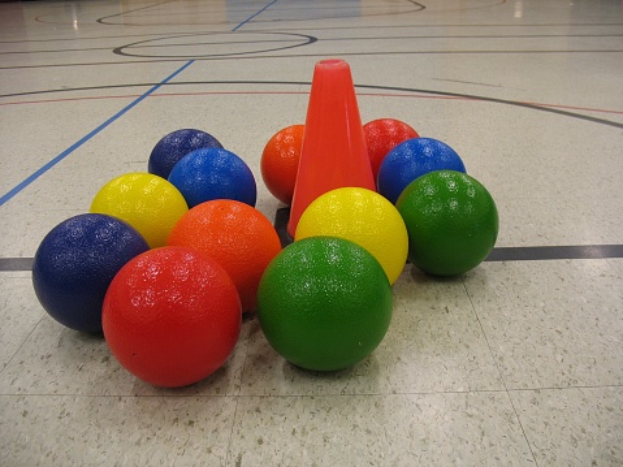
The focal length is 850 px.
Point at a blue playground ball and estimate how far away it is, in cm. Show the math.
Location: (82, 267)
Edges: (52, 316), (113, 217)
Apparent size = √((113 − 52)² + (316 − 217)²) = 116 px
Real size ≈ 15.3 cm
Distance from the camera = focal length × real size ÷ apparent size = 850 × 15.3 ÷ 116 = 112.1 cm
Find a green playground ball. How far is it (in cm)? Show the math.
Location: (324, 303)
Edges: (258, 292), (390, 315)
Apparent size = √((390 − 258)² + (315 − 292)²) = 134 px
Real size ≈ 16.5 cm
Distance from the camera = focal length × real size ÷ apparent size = 850 × 16.5 ÷ 134 = 104.7 cm
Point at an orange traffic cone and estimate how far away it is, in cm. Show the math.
Location: (331, 141)
Edges: (293, 237), (342, 60)
Apparent size = √((342 − 293)² + (237 − 60)²) = 184 px
Real size ≈ 28.6 cm
Distance from the camera = focal length × real size ÷ apparent size = 850 × 28.6 ÷ 184 = 132.1 cm
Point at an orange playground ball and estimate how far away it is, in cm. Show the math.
Location: (230, 241)
Edges: (193, 208), (263, 269)
Apparent size = √((263 − 193)² + (269 − 208)²) = 93 px
Real size ≈ 12.8 cm
Distance from the camera = focal length × real size ÷ apparent size = 850 × 12.8 ÷ 93 = 117.0 cm
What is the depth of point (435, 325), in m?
1.164
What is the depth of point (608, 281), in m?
1.247
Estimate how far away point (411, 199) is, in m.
1.243
